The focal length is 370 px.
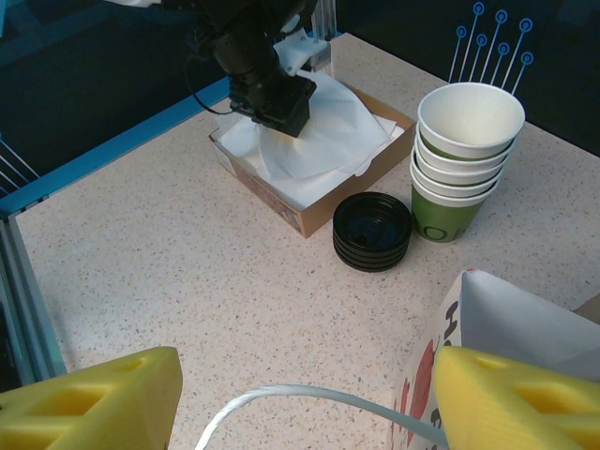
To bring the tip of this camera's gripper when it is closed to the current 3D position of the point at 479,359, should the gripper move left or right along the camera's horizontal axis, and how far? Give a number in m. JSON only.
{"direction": "right", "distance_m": 0.038}

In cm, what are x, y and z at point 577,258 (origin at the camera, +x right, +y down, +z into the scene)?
(31.8, 3.4, 41.9)

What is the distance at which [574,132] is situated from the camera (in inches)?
19.97

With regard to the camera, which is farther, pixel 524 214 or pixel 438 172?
pixel 524 214

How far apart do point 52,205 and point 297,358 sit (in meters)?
0.470

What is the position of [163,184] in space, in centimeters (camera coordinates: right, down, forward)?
(-21.7, -7.0, 57.7)

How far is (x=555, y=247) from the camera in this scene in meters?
0.430

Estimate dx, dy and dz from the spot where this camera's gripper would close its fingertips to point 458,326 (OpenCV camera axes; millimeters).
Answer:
(59, 3, 48)

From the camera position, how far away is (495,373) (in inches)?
2.90

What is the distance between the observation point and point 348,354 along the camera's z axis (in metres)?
0.392

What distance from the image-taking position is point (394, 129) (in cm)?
52.7

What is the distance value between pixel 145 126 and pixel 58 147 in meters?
0.150

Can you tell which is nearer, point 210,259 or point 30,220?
point 210,259

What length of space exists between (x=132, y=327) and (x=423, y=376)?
1.214 ft

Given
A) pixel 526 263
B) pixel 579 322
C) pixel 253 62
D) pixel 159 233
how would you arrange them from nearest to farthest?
pixel 579 322 < pixel 253 62 < pixel 526 263 < pixel 159 233

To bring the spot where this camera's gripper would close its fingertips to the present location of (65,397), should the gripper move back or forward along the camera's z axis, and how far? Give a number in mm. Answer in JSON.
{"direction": "back", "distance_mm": 22}

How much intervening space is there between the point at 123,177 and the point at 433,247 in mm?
489

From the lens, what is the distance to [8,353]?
17.28 inches

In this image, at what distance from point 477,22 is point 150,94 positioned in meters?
0.558

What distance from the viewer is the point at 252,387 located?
1.263 feet

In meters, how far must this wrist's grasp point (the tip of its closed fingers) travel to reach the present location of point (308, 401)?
0.311

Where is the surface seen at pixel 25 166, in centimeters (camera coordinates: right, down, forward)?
(-47.0, -10.6, 61.9)

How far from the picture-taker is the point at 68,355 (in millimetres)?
431

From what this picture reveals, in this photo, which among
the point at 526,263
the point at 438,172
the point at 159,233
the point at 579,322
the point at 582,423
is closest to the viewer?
the point at 582,423

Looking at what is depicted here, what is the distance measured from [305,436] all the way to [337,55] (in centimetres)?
65.3

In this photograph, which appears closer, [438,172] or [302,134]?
[438,172]

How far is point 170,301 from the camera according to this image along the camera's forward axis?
1.495ft
